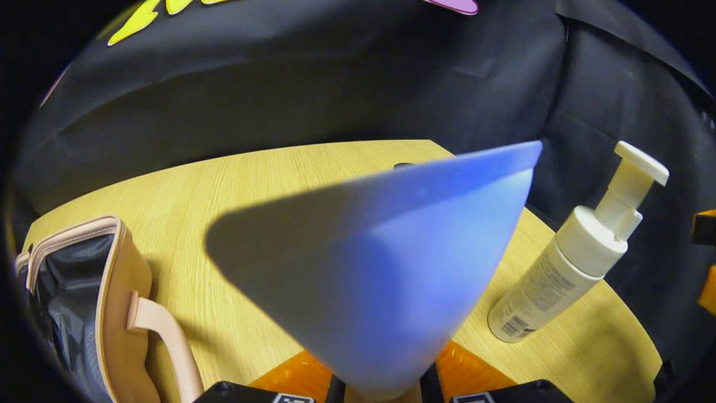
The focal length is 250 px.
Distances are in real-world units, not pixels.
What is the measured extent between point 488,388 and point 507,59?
0.598m

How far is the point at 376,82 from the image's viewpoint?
0.386 metres

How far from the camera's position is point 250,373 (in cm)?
12.9

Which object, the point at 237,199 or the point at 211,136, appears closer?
the point at 237,199

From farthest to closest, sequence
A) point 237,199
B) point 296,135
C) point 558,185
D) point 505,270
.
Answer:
point 558,185 > point 296,135 > point 237,199 > point 505,270

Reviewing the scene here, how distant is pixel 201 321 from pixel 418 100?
0.499m

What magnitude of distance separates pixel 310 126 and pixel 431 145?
251mm

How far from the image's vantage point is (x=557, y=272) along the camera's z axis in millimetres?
110

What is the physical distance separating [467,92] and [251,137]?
1.400 feet

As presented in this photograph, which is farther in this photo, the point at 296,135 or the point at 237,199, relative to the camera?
the point at 296,135

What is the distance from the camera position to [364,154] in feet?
1.372

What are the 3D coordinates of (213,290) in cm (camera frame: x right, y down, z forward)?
(-13.5, 8.5, 18.2)

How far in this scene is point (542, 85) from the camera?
423 millimetres

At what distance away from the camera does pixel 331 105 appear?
0.396 m

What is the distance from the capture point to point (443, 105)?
44.7cm

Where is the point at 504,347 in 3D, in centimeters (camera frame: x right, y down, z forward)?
(12.8, 14.6, 15.3)

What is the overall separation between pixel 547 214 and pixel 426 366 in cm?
71.7

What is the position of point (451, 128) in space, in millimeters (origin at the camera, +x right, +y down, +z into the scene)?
(197, -187, 490)

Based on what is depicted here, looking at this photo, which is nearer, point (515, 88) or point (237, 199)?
point (237, 199)

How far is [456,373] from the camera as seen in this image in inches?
2.97

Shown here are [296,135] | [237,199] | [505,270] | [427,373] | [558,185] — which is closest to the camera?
[427,373]

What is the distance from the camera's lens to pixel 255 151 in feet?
1.348

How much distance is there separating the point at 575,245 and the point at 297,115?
16.37 inches
